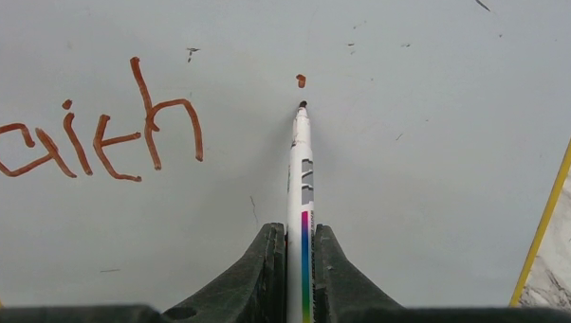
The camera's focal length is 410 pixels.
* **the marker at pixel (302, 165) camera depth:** 16.5 cm
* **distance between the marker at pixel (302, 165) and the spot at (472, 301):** 20.9 cm
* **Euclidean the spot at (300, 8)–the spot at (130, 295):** 19.2 cm
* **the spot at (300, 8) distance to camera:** 18.1 cm
